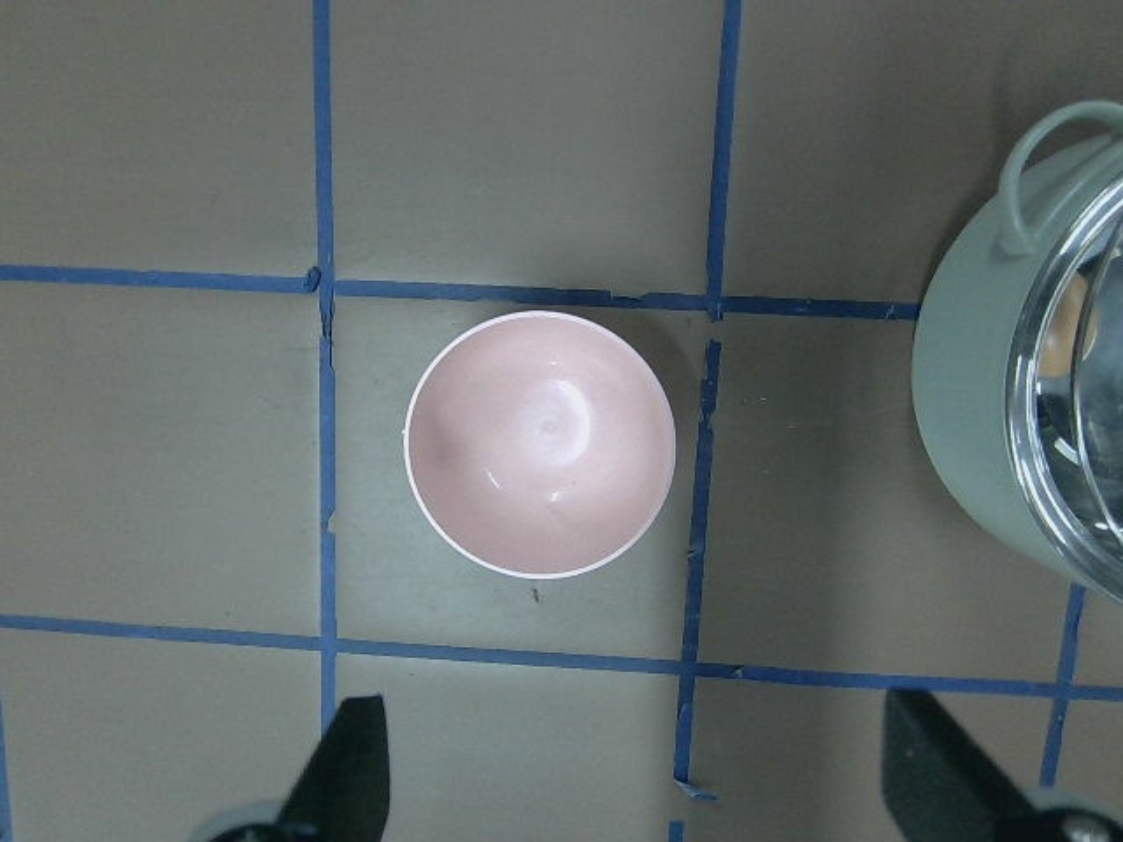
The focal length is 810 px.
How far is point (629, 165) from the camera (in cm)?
48.2
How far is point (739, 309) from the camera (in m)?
0.492
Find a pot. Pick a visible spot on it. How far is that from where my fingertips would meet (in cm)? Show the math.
Where the fingertips would meet: pixel (629, 715), depth: about 16.0 cm
Pot: pixel (1020, 328), depth: about 36.7 cm
Ahead = object depth - fingertip depth = 36.7 - 16.0 = 20.7 cm
Right of the fingertips: about 19.2 cm
Down from the fingertips: about -9.9 cm
Straight-line distance = sqrt(ahead^2 + right^2 + down^2) = sqrt(20.7^2 + 19.2^2 + (-9.9)^2) = 29.9 cm
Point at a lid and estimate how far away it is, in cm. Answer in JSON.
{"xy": [1065, 363], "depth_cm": 38.5}
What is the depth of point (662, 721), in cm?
53.9
